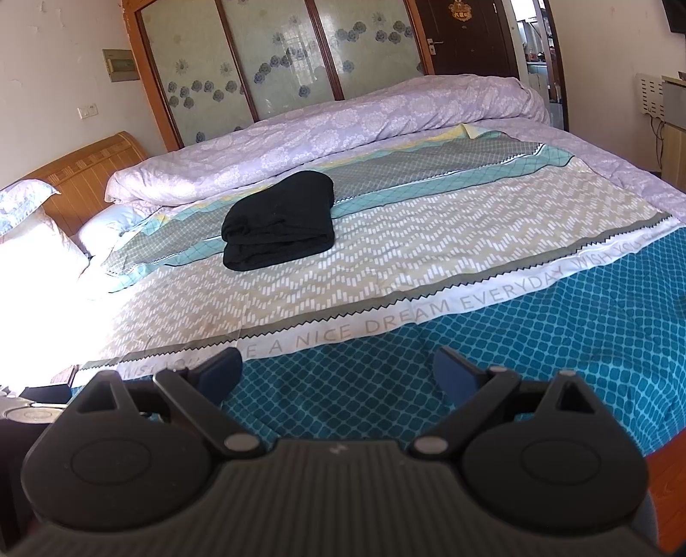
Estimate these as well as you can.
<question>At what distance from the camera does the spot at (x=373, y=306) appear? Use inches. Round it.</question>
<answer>14</answer>
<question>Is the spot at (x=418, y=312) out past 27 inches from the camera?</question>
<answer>No.</answer>
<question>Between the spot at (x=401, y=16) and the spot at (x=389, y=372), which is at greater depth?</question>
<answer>spot at (x=401, y=16)</answer>
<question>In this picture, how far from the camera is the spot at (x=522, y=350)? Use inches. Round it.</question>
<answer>10</answer>
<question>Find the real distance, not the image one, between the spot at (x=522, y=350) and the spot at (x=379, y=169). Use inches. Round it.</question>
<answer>23</answer>
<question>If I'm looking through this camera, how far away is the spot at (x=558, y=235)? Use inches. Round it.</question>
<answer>14</answer>
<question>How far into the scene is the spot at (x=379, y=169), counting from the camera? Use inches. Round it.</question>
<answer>29</answer>
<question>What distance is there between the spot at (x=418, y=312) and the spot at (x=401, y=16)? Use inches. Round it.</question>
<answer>90</answer>
